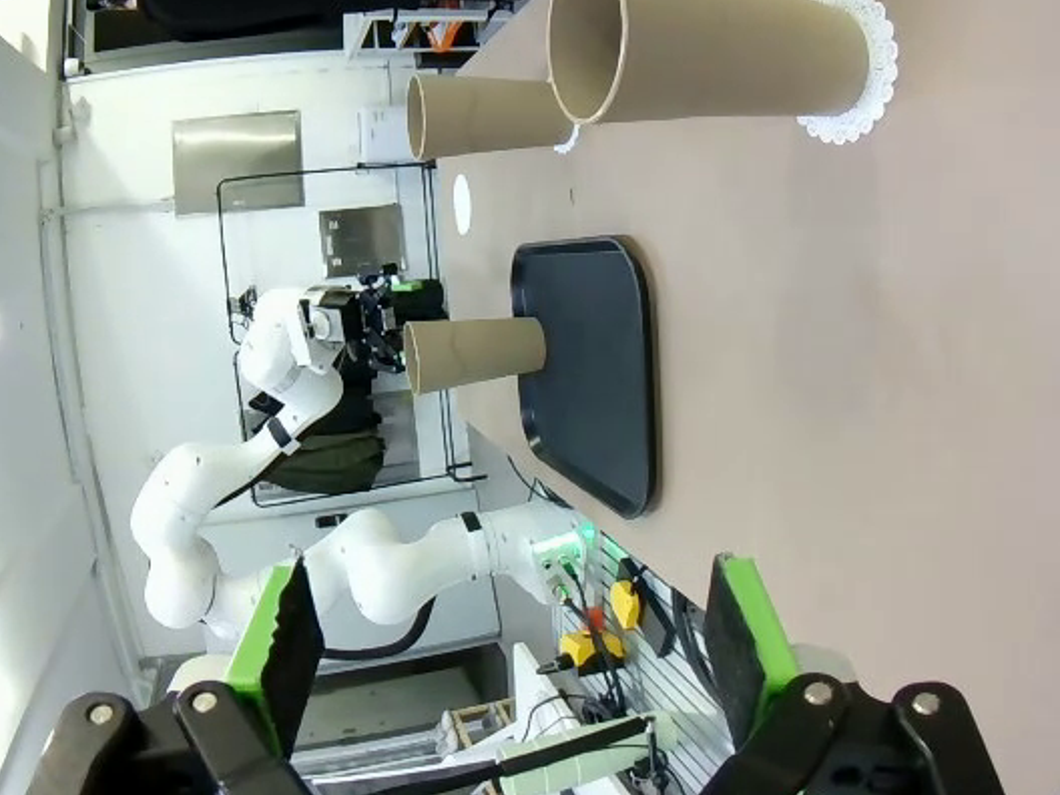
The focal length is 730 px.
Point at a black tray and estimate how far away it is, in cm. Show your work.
Position in the image: (591, 402)
Edge pixels: (577, 241), (595, 495)
Span in pixels = √((595 − 577)² + (495 − 241)²) = 255 px
True span ≈ 26.4 cm
Distance = focal length × true span ÷ span in pixels = 730 × 26.4 ÷ 255 = 75.6 cm
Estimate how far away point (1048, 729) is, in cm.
25.1
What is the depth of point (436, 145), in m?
0.666
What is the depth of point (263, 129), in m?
4.257
